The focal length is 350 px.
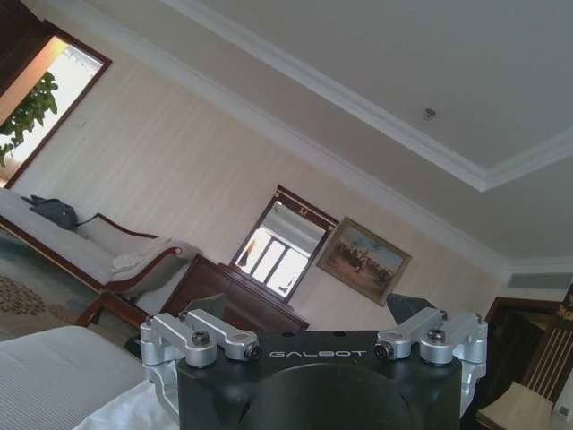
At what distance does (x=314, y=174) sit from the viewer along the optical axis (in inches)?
149.00

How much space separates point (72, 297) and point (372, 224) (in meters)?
2.840

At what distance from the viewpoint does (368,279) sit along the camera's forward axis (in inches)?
142.31

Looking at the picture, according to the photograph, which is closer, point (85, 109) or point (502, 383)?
point (502, 383)

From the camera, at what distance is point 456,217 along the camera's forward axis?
3452 mm

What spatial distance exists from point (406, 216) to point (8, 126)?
4861 millimetres

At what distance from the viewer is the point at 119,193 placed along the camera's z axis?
11.906ft

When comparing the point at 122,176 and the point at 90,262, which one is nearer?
the point at 90,262

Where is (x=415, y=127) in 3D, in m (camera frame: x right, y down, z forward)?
(0.990, -0.717, 2.750)

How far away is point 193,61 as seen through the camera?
11.702ft

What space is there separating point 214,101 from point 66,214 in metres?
1.865

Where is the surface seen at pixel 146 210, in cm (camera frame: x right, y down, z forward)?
(-146.2, -9.9, 362.0)

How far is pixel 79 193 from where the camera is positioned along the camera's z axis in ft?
11.805

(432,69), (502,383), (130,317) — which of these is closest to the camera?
(130,317)

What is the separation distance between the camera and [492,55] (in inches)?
72.23

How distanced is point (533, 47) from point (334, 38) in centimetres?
116.5

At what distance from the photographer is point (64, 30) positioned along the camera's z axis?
3.901 metres

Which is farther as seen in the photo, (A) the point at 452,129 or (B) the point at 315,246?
(B) the point at 315,246

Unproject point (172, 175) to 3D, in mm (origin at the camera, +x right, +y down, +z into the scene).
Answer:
(-1220, -467, 3698)

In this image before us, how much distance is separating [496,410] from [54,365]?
2.460m

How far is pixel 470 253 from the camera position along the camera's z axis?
145.86 inches

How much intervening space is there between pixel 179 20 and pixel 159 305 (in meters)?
2.547

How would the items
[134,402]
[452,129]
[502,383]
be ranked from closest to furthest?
[134,402] → [452,129] → [502,383]
